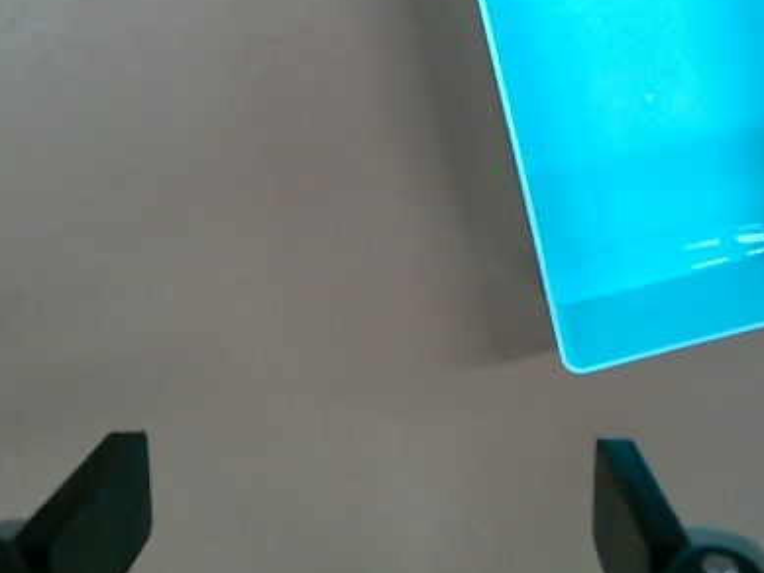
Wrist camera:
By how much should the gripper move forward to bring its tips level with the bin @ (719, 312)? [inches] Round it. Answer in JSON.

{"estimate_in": 15}

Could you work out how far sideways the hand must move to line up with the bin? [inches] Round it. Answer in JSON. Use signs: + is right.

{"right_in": 9}

